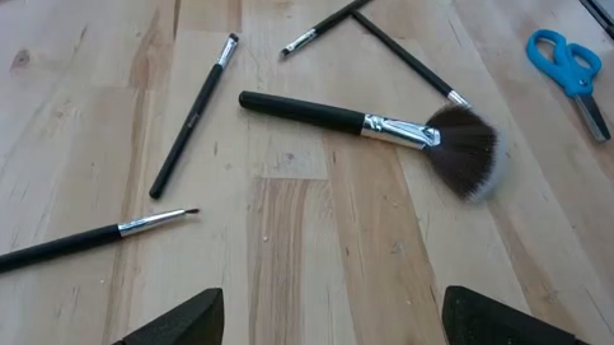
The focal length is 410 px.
quick check: the fluffy black brush at column 462, row 144 left or right of the tool tip Answer: right
Could you estimate how far the fluffy black brush at column 462, row 144 is from the camera (millimetres)? Digits only. Answer: 225
Should the gripper go up or down in the onboard camera view so it's aimed squarely at the fluffy black brush at column 462, row 144? Answer: up
